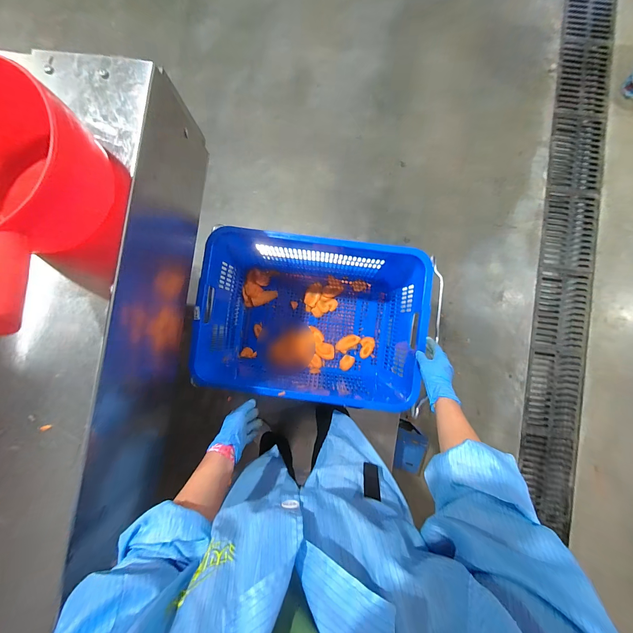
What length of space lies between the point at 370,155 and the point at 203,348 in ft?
6.334

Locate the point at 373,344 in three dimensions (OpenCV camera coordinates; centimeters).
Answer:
(20.3, 9.8, 100.4)

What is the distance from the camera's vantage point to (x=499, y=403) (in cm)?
202.6

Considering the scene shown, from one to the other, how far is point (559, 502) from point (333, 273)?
2.439 metres

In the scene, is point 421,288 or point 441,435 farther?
point 421,288

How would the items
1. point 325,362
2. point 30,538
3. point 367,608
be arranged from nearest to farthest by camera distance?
point 367,608 < point 30,538 < point 325,362

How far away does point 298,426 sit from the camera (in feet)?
4.716

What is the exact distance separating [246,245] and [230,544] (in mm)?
843

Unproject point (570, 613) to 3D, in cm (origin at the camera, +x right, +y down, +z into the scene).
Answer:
(18.5, 21.7, 20.6)

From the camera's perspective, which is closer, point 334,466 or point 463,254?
point 334,466

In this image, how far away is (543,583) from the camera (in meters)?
0.230

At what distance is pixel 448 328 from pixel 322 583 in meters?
2.076

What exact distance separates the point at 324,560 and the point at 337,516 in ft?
0.291

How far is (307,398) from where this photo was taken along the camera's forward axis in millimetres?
738

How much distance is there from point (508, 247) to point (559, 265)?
0.479m

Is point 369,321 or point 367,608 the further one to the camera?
point 369,321

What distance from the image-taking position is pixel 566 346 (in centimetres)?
205.9

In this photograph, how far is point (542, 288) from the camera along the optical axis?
209.5 centimetres

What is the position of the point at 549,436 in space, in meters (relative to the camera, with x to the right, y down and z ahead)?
(1.657, 0.854, 2.008)

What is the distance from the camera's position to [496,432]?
205.1 cm

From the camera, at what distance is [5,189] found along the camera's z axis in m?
0.406

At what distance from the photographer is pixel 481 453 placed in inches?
14.75

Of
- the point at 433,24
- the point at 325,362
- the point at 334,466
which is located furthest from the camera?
the point at 433,24
